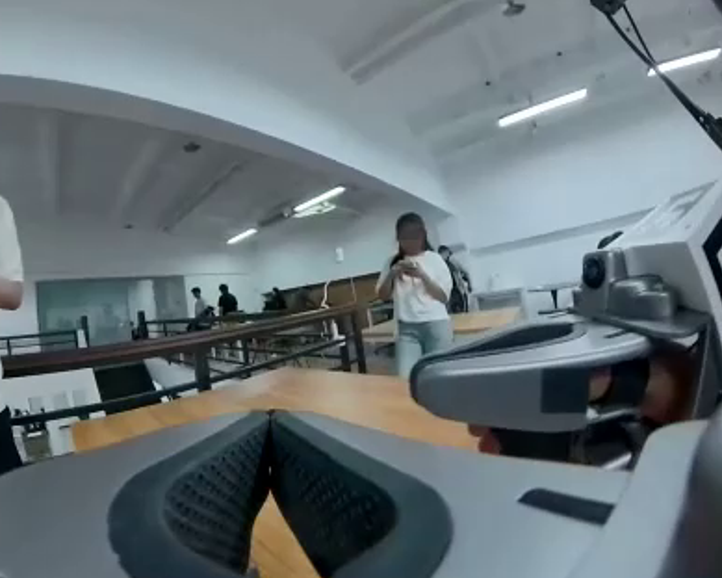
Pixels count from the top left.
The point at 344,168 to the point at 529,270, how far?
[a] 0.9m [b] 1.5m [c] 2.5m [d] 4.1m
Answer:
[d] 4.1m
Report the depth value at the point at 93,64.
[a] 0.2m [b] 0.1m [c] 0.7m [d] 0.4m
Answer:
[c] 0.7m
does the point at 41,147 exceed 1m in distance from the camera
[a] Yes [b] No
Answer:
[a] Yes
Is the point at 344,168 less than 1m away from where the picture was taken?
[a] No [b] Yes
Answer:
[a] No
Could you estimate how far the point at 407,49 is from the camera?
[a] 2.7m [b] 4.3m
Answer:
[a] 2.7m
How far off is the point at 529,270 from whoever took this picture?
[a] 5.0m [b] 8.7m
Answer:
[a] 5.0m
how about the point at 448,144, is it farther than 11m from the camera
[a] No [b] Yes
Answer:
[a] No
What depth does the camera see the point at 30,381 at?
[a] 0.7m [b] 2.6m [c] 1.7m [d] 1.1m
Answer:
[b] 2.6m
